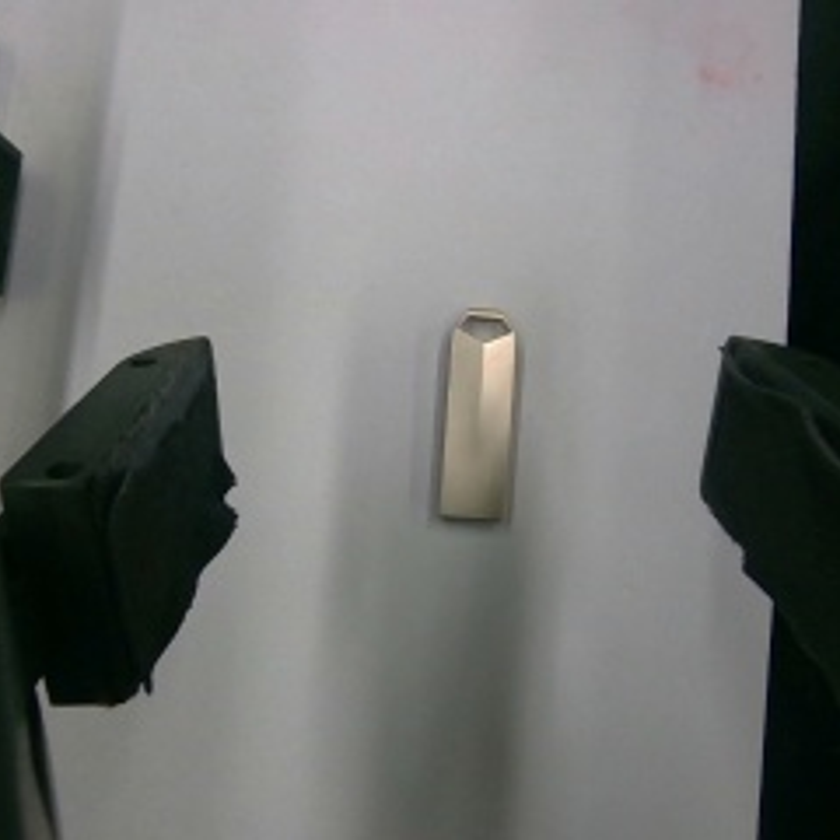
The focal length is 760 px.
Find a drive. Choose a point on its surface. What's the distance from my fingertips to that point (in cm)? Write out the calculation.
Where the fingertips would meet: at (481, 433), depth: about 11.2 cm
Drive: at (477, 414), depth: about 14.0 cm
Forward = object depth - fingertip depth = 14.0 - 11.2 = 2.8 cm
Right of the fingertips: about 0.2 cm
Down from the fingertips: about -0.3 cm
Total distance = sqrt(forward^2 + right^2 + down^2) = sqrt(2.8^2 + 0.2^2 + (-0.3)^2) = 2.8 cm
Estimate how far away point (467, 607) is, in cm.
13.8
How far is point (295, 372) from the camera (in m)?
0.141
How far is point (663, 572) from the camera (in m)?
0.140
